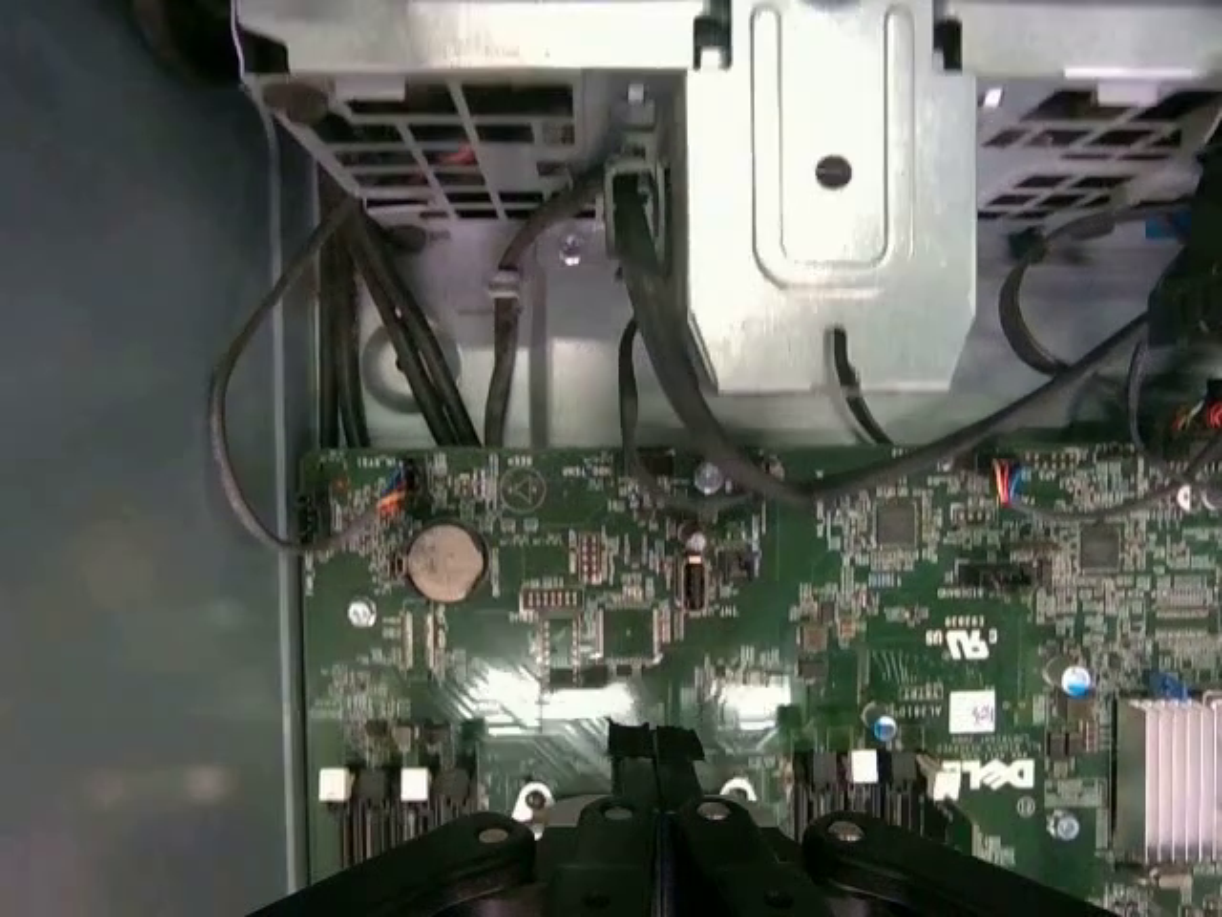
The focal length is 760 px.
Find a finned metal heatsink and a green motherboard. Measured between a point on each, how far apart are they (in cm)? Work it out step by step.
Finned metal heatsink: at (1169, 763), depth ≈ 20.4 cm
Green motherboard: at (936, 660), depth ≈ 21.1 cm
Gap across the image ≈ 6.7 cm
Depth gap = 21.1 − 20.4 = 0.7 cm
Straight-line distance = √(gap across the image² + depth gap²) = √(6.7² + 0.7²) = 6.7 cm
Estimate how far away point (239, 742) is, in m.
0.175
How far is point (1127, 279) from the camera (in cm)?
22.3
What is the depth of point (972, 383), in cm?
22.2
